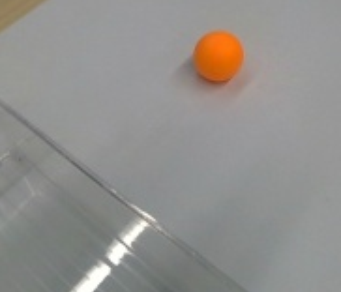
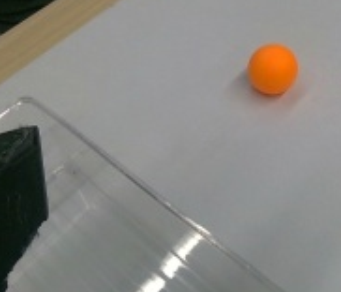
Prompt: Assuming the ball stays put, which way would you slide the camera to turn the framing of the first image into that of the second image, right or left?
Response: Left

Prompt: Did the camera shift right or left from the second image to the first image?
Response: Right

